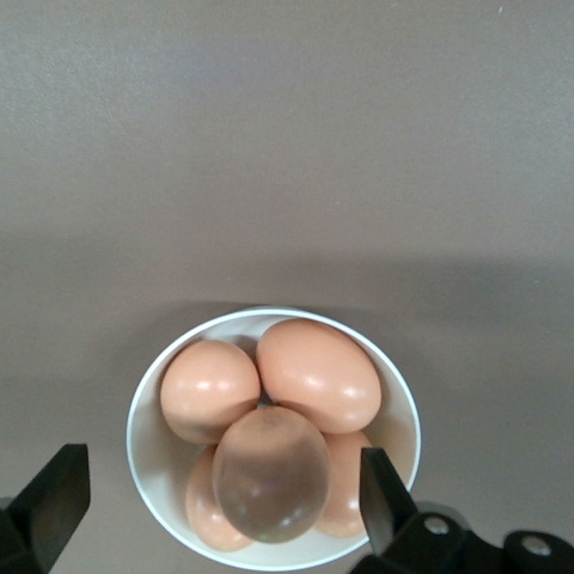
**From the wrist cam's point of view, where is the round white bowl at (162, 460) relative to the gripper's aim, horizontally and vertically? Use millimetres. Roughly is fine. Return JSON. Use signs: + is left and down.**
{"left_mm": 31, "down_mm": 19}

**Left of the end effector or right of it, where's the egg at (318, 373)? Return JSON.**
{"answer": "right"}

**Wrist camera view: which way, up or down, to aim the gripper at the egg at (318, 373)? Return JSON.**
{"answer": "up"}

